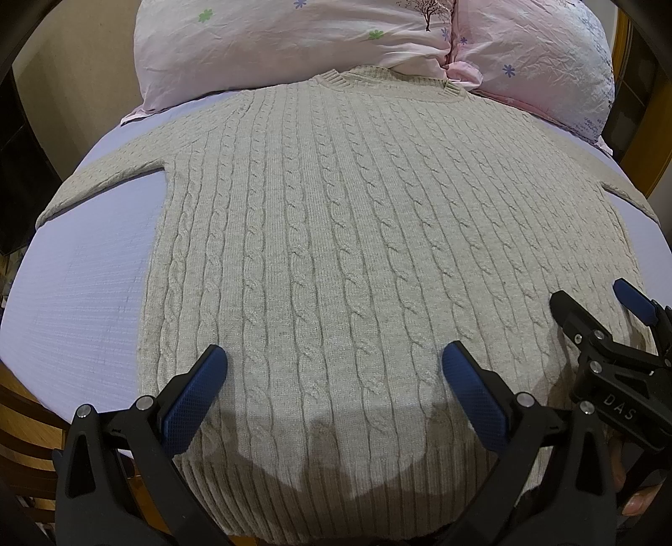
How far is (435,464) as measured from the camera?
8.6cm

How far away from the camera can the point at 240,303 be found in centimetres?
12.3

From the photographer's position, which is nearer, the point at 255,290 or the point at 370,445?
the point at 370,445

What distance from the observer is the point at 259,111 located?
0.24 metres

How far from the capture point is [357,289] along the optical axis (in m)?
0.13

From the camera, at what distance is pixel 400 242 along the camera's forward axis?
0.14m

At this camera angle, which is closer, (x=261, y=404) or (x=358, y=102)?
(x=261, y=404)

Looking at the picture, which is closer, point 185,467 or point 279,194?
point 185,467

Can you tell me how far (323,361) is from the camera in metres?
0.11

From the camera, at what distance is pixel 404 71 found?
280 millimetres

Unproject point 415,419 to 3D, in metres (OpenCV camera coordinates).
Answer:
(0.036, 0.060, 0.097)

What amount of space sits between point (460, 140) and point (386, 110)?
0.279 feet

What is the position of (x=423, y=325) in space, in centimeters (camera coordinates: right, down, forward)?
(4.4, 2.2, 11.8)

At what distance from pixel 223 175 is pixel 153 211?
0.207 feet

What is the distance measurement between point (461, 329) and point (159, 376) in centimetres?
15.3

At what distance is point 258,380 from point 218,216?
0.349 ft

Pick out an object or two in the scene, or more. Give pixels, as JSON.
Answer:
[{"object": "pale lilac sheet", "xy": [84, 294]}, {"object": "beige cable-knit sweater", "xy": [336, 234]}]

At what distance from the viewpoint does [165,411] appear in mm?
62
